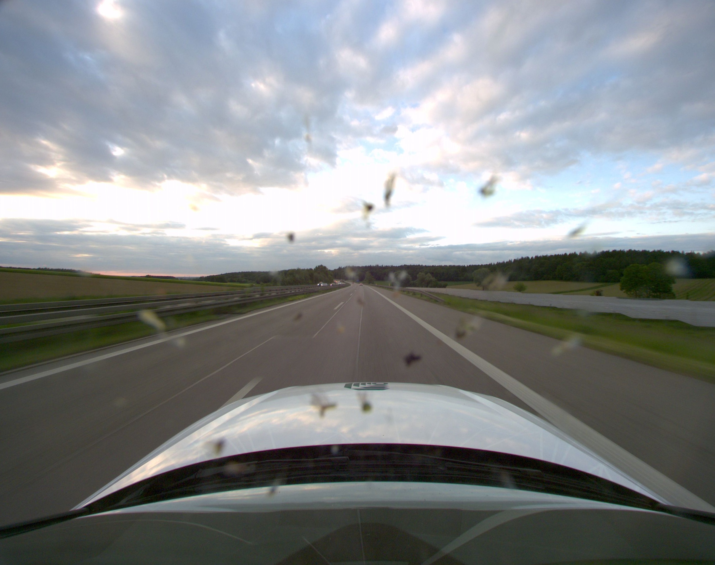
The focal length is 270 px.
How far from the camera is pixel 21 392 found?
3.94 m

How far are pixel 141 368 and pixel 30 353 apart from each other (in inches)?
123

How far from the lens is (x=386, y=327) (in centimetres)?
911

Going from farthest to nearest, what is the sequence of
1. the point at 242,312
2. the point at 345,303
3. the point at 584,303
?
the point at 584,303 → the point at 345,303 → the point at 242,312

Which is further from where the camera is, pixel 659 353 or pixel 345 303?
pixel 345 303

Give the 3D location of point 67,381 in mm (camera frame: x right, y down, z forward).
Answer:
(-4754, 1600, 4314)

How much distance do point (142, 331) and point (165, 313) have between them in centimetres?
154

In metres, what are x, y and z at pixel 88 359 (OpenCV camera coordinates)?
(-5.74, 1.61, 5.61)

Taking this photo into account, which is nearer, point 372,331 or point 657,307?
point 372,331

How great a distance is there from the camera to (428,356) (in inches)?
216

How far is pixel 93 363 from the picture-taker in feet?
17.4

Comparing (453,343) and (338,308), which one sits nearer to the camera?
(453,343)

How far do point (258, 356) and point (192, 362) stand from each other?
1202mm

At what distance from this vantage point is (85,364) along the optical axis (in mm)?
5262

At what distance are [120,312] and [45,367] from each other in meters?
5.50

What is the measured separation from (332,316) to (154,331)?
6.51 meters

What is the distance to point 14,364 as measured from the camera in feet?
16.9

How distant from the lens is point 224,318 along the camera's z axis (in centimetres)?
1264

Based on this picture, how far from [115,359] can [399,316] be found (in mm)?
9324

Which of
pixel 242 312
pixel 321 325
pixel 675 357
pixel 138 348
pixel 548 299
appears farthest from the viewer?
pixel 548 299

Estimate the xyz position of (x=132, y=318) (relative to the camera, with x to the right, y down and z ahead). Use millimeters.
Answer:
(-7400, 1200, 8619)

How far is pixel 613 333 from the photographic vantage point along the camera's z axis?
798 cm

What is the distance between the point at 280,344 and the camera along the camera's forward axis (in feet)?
22.4
